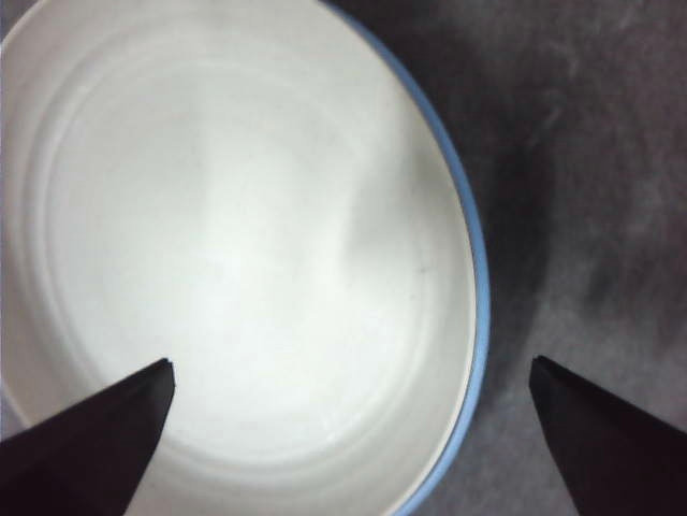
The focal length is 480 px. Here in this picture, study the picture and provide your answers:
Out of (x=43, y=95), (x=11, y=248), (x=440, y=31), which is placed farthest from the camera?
(x=11, y=248)

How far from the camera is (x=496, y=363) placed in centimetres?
15.9

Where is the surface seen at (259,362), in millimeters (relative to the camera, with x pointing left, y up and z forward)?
(37, -42, 192)

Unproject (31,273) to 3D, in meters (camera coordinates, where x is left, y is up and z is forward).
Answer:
(0.139, -0.007, 0.211)

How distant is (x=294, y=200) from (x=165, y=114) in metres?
0.06

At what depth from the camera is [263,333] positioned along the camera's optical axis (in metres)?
0.19

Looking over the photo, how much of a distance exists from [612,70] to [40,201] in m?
0.22

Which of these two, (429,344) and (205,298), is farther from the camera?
(205,298)

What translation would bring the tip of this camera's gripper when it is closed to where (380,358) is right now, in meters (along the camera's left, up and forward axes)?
(-0.009, -0.006, 0.044)

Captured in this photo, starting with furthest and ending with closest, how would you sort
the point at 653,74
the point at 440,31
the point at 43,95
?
the point at 43,95 → the point at 440,31 → the point at 653,74

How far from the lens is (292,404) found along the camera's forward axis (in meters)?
0.19

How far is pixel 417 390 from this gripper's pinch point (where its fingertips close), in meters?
0.04

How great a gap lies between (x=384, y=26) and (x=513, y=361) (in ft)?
0.38

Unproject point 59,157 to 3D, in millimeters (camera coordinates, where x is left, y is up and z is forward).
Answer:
(119, 40, 198)

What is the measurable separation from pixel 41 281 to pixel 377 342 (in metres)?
0.15

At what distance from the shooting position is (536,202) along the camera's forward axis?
14.6 cm

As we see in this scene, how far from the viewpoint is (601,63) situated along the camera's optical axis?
133mm

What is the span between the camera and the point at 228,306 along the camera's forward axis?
0.638 ft

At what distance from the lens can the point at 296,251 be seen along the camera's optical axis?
6.98 inches

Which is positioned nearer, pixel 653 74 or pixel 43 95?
pixel 653 74

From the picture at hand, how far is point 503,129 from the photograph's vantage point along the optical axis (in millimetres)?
146

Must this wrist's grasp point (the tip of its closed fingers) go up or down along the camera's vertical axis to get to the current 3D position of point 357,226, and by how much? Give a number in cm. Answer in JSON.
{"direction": "up", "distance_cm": 4.0}

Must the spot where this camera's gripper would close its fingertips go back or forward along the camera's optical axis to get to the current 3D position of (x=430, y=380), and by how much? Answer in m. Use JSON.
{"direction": "forward", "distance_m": 0.028}

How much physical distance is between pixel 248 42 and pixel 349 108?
0.04m

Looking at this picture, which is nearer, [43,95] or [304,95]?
[304,95]

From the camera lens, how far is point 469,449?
0.17m

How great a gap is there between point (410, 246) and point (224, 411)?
0.11 metres
